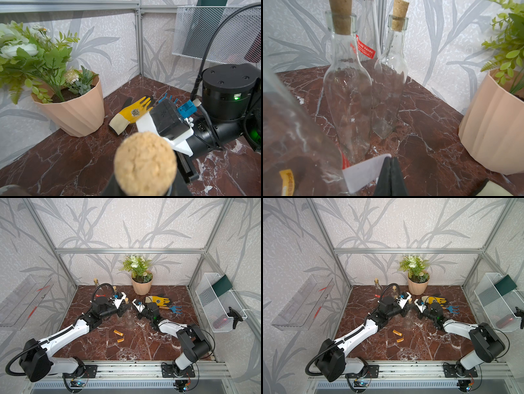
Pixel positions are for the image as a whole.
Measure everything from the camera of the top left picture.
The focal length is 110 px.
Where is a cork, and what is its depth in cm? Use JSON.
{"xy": [144, 162], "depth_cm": 6.3}
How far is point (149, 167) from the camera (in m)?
0.06
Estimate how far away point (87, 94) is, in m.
0.33
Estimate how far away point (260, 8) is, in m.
0.34
